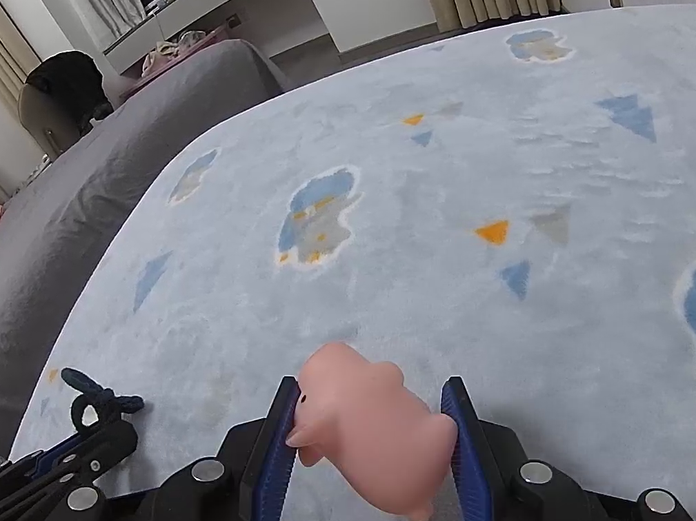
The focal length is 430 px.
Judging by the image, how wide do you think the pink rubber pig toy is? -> approx. 2.8 cm
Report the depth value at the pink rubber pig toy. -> approx. 9.5 cm
